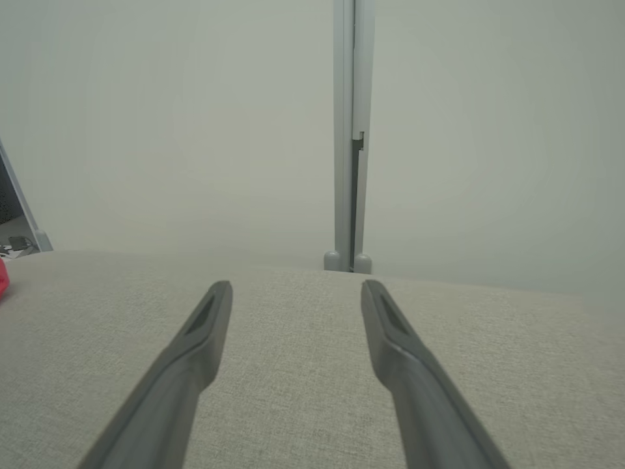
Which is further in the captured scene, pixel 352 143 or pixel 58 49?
pixel 58 49

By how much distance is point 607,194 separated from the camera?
0.581 meters

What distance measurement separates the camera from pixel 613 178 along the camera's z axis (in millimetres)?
570

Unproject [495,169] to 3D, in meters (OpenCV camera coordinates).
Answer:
(0.329, -0.117, 0.612)

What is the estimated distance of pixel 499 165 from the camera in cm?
60.8

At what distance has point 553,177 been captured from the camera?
59.4 cm

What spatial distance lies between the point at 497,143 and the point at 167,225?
0.780 m

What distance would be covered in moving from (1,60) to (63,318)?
87.1 cm

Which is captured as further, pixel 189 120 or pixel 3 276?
pixel 189 120

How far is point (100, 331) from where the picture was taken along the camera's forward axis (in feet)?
1.015

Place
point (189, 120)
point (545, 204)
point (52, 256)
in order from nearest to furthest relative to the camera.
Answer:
1. point (52, 256)
2. point (545, 204)
3. point (189, 120)

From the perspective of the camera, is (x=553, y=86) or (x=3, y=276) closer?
(x=3, y=276)

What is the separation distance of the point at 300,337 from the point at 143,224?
0.761 meters

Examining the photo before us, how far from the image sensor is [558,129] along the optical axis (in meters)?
0.565

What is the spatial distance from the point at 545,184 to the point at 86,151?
3.442ft

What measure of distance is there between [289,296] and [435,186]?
0.420 m

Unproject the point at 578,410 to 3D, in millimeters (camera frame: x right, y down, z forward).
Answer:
(190, 125, 225)

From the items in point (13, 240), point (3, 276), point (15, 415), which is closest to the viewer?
point (15, 415)

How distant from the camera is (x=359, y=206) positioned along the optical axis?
71.1cm

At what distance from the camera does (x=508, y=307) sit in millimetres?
356

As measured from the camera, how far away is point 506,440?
0.204 m

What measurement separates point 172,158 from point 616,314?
0.835 m

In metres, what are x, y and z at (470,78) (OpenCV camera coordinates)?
(0.260, -0.258, 0.569)
